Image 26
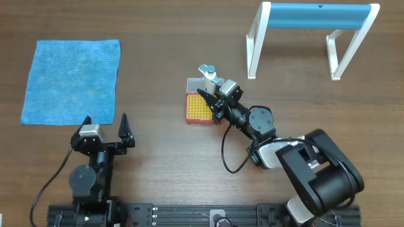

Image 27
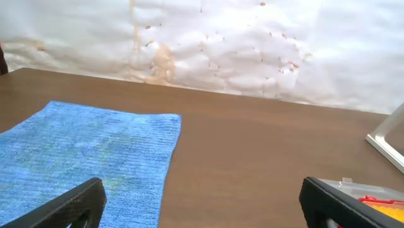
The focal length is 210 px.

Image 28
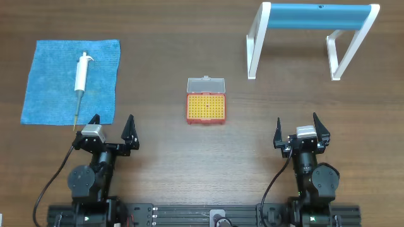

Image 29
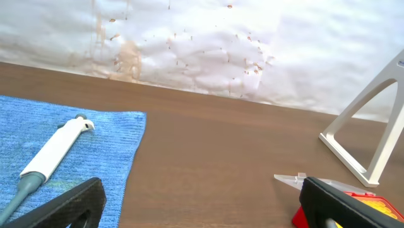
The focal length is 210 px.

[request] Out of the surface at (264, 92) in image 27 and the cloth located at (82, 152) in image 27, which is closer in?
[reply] cloth located at (82, 152) in image 27
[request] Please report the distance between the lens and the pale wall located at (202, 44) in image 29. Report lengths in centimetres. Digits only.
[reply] 57.1
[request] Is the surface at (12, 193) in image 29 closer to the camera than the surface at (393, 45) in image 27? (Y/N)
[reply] Y.
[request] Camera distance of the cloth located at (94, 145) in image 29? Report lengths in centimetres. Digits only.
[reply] 34.4
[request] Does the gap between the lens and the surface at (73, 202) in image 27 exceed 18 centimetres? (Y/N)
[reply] N.
